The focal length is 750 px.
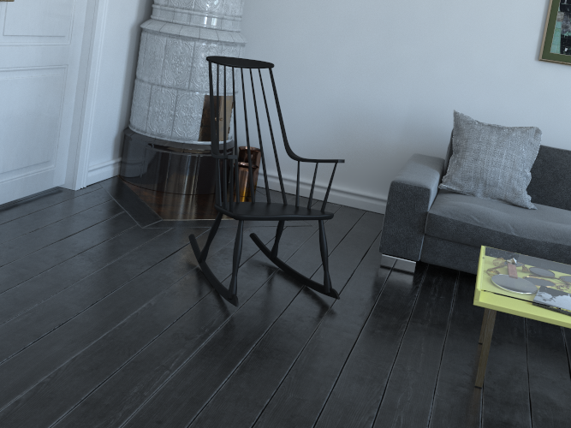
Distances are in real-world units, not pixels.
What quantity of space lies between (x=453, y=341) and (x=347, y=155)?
2.14 metres

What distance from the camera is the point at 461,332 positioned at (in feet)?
11.4

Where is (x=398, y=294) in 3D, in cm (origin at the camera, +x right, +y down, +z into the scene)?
(56, 39, 381)

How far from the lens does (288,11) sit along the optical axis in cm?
515

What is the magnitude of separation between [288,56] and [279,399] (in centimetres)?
307

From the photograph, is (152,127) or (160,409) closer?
(160,409)

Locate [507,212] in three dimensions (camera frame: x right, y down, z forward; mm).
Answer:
(1218, -7, 4166)

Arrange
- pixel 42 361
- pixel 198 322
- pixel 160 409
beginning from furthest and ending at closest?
pixel 198 322 > pixel 42 361 > pixel 160 409

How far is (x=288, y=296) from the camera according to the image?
357cm

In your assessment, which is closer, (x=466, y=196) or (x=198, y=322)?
(x=198, y=322)

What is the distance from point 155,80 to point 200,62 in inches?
12.7

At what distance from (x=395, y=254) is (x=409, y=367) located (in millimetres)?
1138

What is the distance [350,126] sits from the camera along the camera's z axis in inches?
205

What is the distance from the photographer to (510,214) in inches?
163

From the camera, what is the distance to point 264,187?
5.47 m

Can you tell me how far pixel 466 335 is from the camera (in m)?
3.45

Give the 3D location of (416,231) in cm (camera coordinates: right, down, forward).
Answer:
(70, 9, 406)

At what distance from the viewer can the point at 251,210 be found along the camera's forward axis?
350 cm

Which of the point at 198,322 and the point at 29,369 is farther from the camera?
the point at 198,322

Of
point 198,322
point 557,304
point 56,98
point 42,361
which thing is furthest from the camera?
point 557,304

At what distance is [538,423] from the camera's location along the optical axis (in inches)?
110

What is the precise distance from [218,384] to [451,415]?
32.0 inches

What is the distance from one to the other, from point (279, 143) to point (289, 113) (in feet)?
0.76
